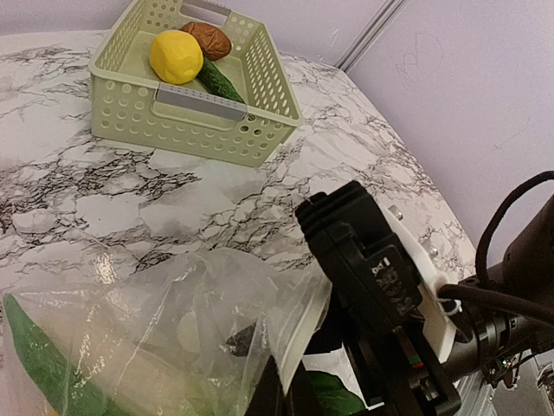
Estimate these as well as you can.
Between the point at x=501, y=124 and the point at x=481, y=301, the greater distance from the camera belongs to the point at x=501, y=124.
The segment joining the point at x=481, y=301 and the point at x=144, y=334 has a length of 201 mm.
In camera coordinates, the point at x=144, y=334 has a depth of 180 mm.
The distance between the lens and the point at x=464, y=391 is 310 mm.
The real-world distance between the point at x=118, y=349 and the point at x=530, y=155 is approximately 762 mm.
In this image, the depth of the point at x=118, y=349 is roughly 165 mm.
